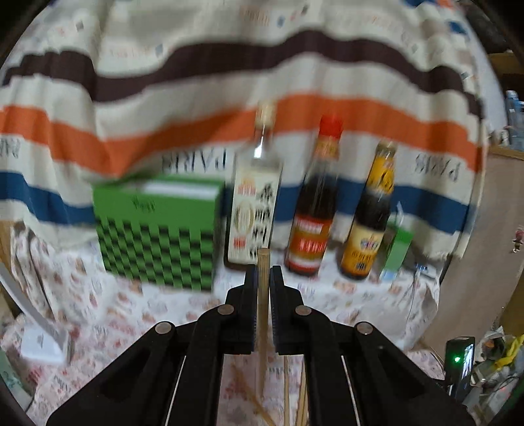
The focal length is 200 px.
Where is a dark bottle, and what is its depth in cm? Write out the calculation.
Location: (317, 199)
Opposite edges: (300, 191), (336, 199)
Apparent size = √((336 − 300)² + (199 − 191)²) = 37 px
Physical size ≈ 5.7 cm
Depth = focal length × physical size ÷ apparent size = 200 × 5.7 ÷ 37 = 30.8 cm
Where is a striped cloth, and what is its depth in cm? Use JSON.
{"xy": [111, 89], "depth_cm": 21.7}
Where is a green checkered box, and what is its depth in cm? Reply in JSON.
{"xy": [157, 226], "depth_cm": 21.6}
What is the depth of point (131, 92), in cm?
22.0
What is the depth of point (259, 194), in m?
0.270
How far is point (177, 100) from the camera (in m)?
0.230
